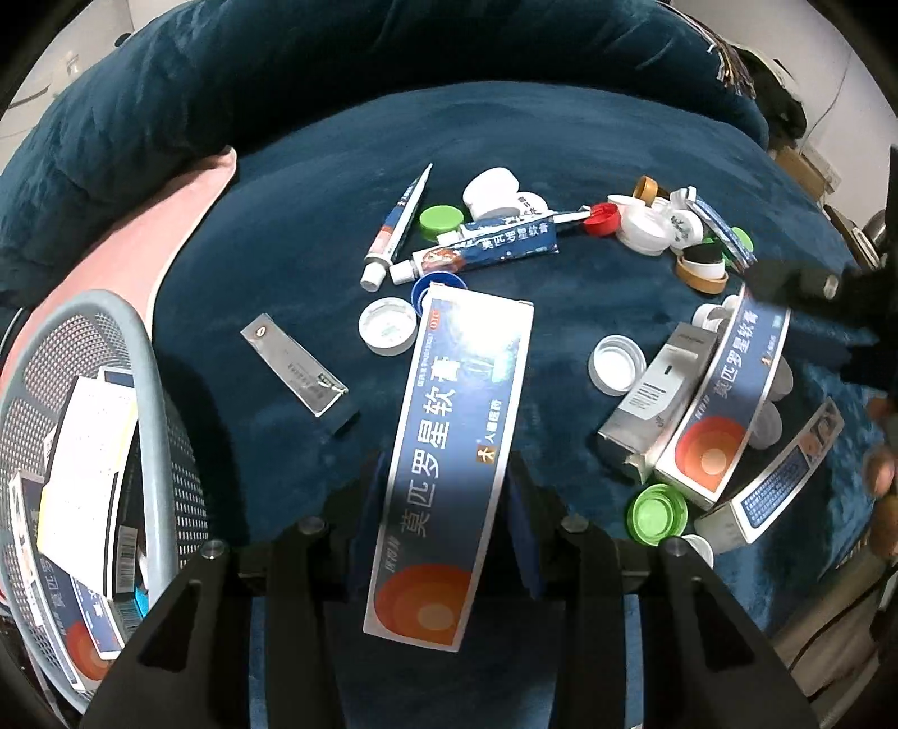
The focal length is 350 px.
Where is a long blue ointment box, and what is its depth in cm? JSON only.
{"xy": [449, 449], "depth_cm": 10.0}
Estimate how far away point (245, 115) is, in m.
0.289
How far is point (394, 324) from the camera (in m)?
0.177
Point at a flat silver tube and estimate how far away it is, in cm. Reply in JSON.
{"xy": [292, 365], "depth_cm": 15.4}
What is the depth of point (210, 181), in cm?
30.4
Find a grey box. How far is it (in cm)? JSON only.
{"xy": [657, 404], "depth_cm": 13.8}
